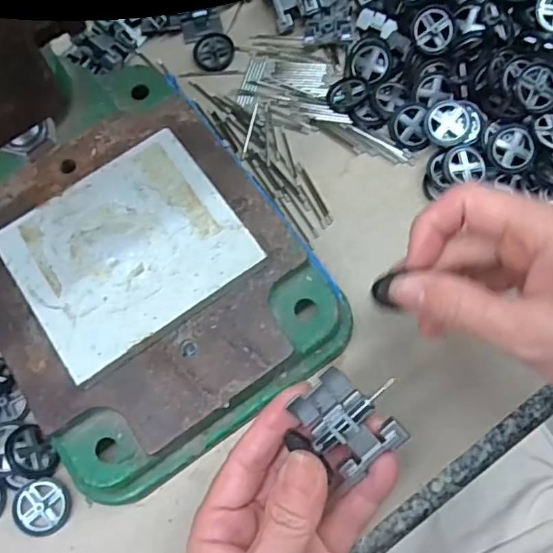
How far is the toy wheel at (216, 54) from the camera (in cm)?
37.1
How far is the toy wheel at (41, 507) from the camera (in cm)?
27.8
